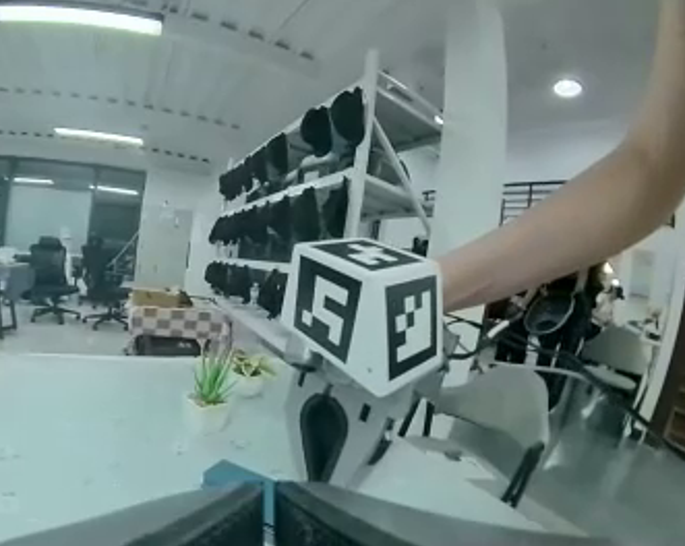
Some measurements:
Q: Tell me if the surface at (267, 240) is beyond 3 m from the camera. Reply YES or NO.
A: NO
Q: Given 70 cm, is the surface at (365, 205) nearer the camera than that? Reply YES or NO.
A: NO
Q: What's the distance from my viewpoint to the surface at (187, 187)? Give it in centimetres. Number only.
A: 463.1
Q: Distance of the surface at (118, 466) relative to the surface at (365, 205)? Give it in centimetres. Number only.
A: 176.0
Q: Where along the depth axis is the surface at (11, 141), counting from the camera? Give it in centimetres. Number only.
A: 293.9
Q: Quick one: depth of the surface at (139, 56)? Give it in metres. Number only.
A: 2.370
